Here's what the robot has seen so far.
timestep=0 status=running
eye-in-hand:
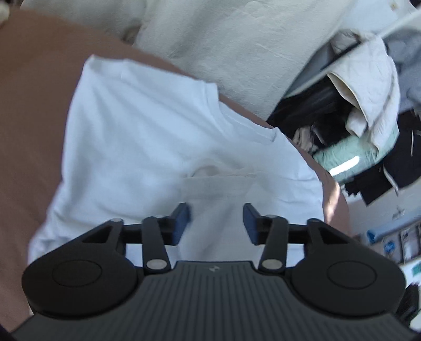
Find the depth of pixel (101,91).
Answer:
17.3cm
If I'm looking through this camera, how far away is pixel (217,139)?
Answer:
25.6cm
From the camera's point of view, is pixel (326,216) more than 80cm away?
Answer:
nope
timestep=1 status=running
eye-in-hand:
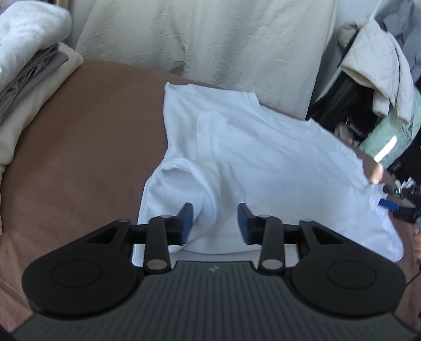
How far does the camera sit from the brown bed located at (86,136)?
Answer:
21.1cm
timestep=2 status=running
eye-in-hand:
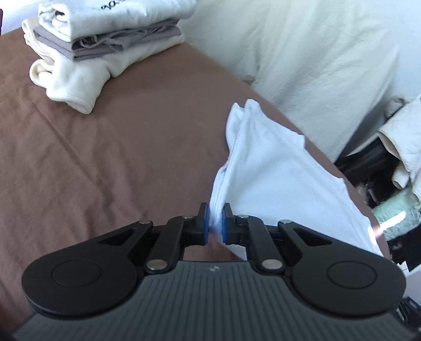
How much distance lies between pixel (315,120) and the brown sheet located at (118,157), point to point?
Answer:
66.1cm
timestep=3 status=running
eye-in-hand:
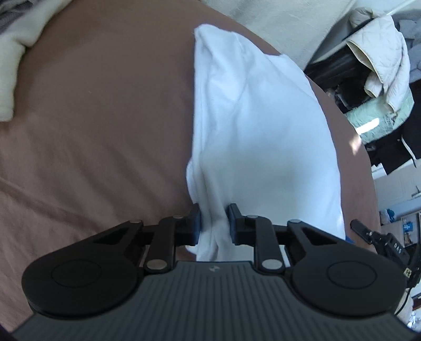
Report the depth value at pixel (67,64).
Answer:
11.3cm
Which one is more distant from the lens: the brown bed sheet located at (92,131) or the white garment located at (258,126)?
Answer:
the white garment
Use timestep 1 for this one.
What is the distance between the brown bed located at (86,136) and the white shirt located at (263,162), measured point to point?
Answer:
24.3cm
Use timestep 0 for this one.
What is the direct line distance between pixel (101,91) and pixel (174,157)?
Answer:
11.1cm
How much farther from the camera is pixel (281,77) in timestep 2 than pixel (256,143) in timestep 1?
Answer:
26.5cm
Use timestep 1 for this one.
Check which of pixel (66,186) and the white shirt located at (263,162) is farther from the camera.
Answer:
the white shirt located at (263,162)
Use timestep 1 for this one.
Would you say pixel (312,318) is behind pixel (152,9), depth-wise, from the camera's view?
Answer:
nope
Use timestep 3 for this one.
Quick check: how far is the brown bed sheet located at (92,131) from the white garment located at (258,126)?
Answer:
15.4cm
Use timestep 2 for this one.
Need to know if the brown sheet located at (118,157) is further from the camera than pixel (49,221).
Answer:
yep
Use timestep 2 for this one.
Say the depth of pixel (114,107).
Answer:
22.6cm
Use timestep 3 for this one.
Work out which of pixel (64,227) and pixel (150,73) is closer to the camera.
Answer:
pixel (64,227)
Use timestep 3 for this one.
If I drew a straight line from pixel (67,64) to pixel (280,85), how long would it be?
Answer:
23.2cm
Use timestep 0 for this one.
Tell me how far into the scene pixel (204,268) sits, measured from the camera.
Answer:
6.1cm
